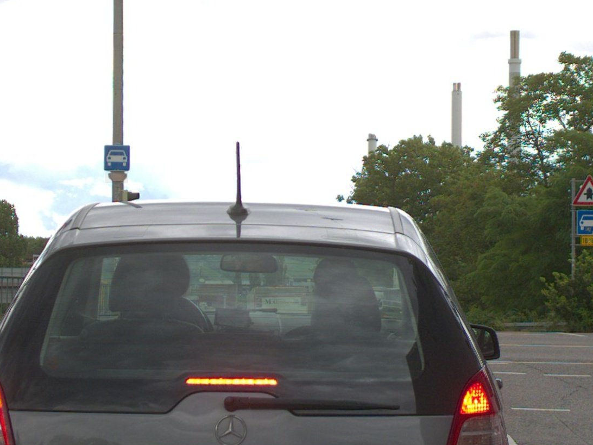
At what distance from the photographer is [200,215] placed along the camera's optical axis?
5857mm

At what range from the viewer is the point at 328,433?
193 inches

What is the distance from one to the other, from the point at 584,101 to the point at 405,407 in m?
73.0

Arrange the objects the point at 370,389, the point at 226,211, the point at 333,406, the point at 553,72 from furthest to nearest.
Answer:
1. the point at 553,72
2. the point at 226,211
3. the point at 370,389
4. the point at 333,406

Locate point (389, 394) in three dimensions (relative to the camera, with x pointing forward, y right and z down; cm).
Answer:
(516, 26, 47)

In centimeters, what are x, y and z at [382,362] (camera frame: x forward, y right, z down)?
(554, 26, 41)

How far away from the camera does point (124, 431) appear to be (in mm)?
5036

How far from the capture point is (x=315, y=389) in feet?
17.8

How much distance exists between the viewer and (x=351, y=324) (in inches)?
204

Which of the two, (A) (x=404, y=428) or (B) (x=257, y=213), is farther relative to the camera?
(B) (x=257, y=213)

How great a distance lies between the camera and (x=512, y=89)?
251 ft

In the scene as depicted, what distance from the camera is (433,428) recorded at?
16.9 ft

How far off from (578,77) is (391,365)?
69.0 m

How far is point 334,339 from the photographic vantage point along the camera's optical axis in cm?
622

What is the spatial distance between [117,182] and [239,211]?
37.7 metres

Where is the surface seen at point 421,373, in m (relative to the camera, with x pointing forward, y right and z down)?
(5.22, 0.35, 0.42)

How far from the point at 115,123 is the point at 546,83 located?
33752mm

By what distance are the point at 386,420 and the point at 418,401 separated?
14cm

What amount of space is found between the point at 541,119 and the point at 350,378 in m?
69.1

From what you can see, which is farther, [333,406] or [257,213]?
[257,213]

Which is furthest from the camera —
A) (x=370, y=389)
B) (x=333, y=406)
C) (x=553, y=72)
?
(x=553, y=72)

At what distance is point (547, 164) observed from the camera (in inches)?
2883
